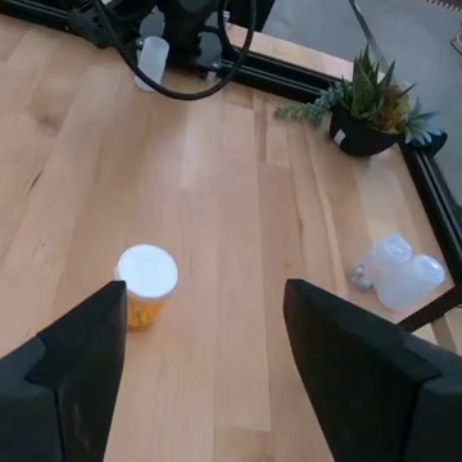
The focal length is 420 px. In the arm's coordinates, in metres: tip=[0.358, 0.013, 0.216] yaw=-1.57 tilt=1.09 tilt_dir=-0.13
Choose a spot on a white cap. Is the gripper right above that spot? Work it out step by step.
White cap: at (143, 285)
Where the gripper would land: below the image
Error right in the image ~ 0.005 m
Error up in the image ~ 0.105 m
Image right, in the arm's axes = (cos(yaw), sin(yaw)) = (cos(-1.57), sin(-1.57)) = (0.001, -1.000)
Image up, in the arm's axes = (-sin(yaw), cos(yaw)) = (1.000, 0.001)
Move = error right * image right + error up * image up = 0.005 * (0.001, -1.000) + 0.105 * (1.000, 0.001) = (0.105, -0.005) m
New position = tip + move = (0.358, 0.013) + (0.105, -0.005) = (0.463, 0.008) m
Length of the move = sqrt(0.105**2 + (-0.005)**2) = 0.105 m
Lined up (within 0.02 m)? 0.105 >= 0.02, so no
